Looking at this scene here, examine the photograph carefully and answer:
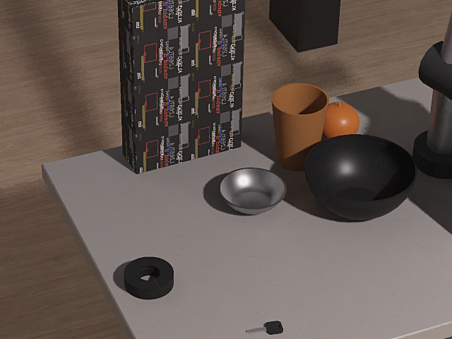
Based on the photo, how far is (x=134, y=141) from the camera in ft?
7.282

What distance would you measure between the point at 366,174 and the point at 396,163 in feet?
0.171

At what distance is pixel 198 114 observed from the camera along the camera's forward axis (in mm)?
2236

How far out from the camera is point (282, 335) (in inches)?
77.61

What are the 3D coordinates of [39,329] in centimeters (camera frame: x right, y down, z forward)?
(-41.4, 35.6, 324.1)

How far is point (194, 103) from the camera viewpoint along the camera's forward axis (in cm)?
222.1

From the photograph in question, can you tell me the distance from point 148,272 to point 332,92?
2.023 meters

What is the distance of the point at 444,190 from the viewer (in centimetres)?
223.3

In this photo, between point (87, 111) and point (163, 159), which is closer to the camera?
point (163, 159)

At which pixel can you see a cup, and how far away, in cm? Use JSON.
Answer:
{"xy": [297, 122], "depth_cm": 219.5}

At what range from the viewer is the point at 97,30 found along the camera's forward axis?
4252mm

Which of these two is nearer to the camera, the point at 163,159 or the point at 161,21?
the point at 161,21

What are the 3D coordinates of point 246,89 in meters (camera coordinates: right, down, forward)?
(0.056, -0.221, 4.017)

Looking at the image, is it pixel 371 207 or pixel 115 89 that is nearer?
pixel 371 207

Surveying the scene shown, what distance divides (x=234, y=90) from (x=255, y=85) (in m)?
1.799

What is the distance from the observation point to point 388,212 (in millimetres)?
2136

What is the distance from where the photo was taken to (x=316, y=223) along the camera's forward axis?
7.098 feet

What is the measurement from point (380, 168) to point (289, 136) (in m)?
0.148
